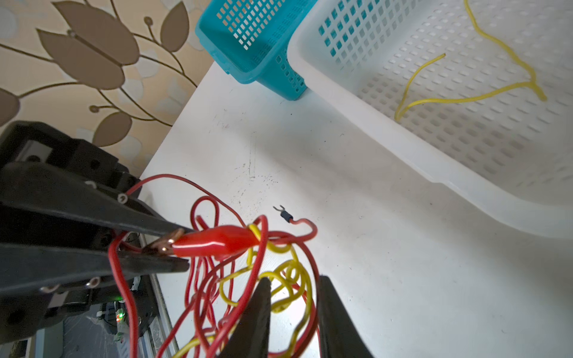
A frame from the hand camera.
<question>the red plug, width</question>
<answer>1.4 cm.</answer>
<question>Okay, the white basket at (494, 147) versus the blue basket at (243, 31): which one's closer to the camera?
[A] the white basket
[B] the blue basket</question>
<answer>A</answer>
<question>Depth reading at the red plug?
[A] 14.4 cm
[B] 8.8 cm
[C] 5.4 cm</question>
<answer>B</answer>
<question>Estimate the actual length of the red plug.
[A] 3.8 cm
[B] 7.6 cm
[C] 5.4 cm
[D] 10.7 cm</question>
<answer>A</answer>
